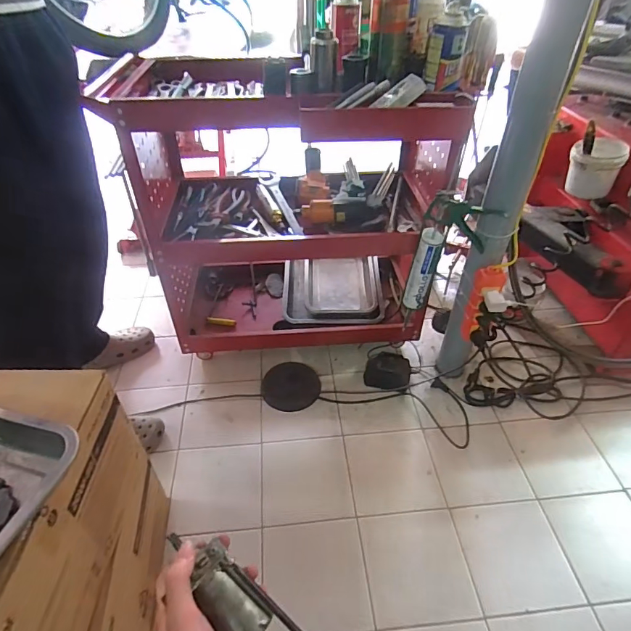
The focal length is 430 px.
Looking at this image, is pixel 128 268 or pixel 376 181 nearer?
pixel 376 181

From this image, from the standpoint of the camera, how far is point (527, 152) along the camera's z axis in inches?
30.30

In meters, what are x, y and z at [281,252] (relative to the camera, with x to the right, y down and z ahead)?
(-0.103, -0.192, 1.311)

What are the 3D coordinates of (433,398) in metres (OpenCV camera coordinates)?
(0.304, 0.214, 1.106)

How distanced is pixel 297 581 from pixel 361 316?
651 mm

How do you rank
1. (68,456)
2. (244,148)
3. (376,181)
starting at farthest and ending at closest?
(244,148) → (376,181) → (68,456)

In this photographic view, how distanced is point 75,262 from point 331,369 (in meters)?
0.672

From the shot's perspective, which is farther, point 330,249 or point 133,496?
point 330,249

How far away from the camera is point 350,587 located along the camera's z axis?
2.624ft

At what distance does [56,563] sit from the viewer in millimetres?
484

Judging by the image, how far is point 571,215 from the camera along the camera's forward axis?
1.118m

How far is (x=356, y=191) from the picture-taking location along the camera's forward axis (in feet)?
3.570

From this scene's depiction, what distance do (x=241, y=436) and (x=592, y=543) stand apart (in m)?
0.769

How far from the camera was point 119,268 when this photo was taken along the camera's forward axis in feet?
4.744

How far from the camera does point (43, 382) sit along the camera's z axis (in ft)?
1.859

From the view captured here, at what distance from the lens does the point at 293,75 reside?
75.7cm

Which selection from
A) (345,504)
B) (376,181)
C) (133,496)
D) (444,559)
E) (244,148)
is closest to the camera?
(133,496)

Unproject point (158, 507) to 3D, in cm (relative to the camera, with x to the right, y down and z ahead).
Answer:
(-30.9, 37.7, 84.1)

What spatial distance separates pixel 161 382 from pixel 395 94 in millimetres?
897

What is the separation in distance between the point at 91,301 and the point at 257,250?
52.3cm

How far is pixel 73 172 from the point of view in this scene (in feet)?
2.501

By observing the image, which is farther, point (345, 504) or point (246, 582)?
point (345, 504)

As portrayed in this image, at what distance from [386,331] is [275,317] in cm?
32.4
